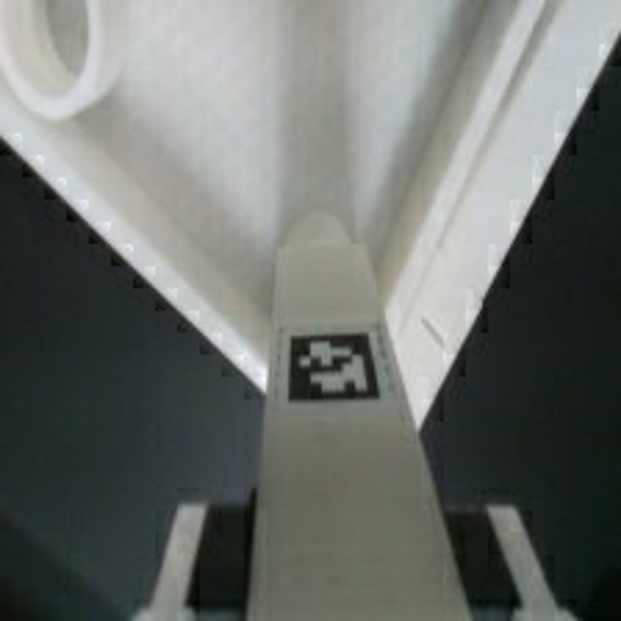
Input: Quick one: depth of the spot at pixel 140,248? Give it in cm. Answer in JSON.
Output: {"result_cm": 15.0}
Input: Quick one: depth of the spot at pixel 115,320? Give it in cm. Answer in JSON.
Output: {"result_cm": 18.1}
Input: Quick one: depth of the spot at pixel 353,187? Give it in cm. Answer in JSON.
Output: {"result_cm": 17.5}
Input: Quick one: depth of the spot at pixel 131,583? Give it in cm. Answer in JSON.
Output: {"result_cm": 20.7}
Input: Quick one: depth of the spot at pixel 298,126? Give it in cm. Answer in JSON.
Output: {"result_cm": 16.9}
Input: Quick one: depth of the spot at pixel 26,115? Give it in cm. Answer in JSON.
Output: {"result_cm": 14.4}
